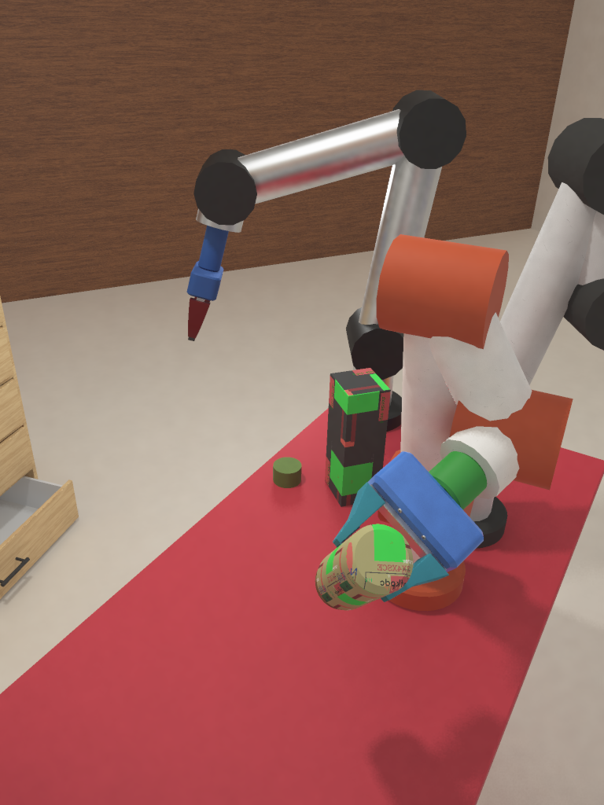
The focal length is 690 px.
camera to the box near (355, 431) distance pls Answer: 42.7 inches
camera to the jar near (365, 567) distance pls Answer: 23.3 inches
camera to the cylinder near (287, 472) distance pls Answer: 46.6 inches
camera to point (502, 508) distance pls Answer: 43.6 inches
camera to point (418, 13) distance pls Answer: 153.4 inches
camera to point (373, 27) distance pls Answer: 150.3 inches
